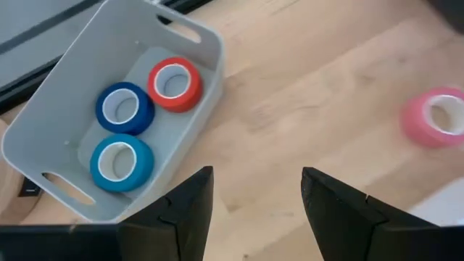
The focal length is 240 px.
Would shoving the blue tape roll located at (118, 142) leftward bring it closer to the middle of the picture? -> no
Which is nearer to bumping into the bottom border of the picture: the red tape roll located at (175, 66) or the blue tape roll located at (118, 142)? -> the blue tape roll
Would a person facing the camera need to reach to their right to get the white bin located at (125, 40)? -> yes
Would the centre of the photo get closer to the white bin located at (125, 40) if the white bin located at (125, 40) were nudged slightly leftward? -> no
